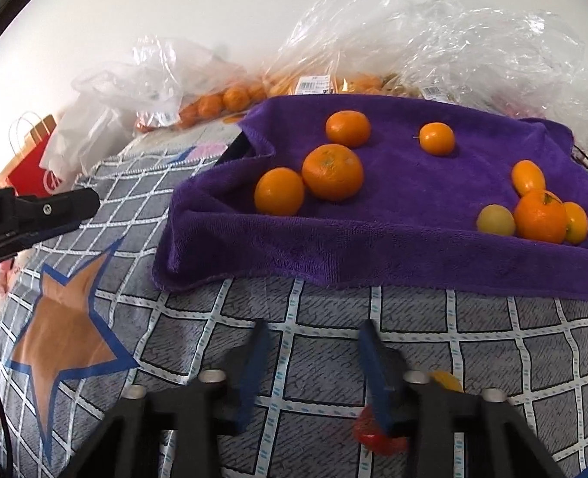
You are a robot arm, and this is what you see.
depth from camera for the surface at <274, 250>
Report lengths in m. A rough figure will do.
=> 0.14 m
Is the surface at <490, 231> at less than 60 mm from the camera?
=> no
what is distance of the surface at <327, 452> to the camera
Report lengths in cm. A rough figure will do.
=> 8 cm
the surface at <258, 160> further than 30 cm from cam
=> no
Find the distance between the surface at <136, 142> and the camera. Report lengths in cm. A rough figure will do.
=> 38 cm
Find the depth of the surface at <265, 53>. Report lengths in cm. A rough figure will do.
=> 38 cm
